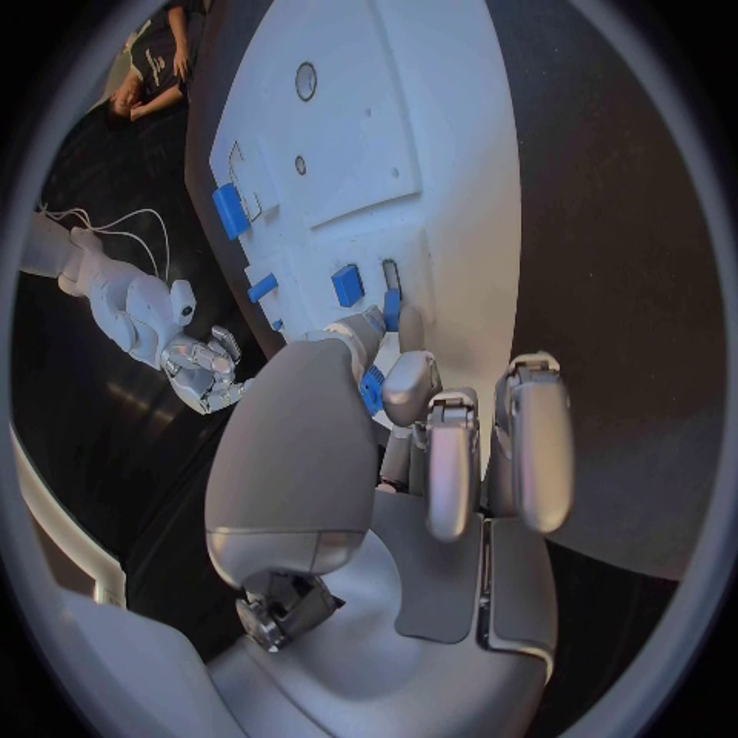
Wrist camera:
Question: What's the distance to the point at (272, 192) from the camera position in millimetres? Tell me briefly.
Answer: 167 mm or so.

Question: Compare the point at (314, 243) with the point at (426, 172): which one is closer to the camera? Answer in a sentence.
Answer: The nearer one is the point at (426, 172).

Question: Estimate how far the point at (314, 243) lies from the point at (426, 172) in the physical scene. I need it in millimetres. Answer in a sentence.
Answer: That's roughly 120 mm.

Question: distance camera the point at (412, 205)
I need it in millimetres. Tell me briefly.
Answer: 109 mm from the camera.

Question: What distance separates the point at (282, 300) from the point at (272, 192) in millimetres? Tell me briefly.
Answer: Estimated: 123 mm.

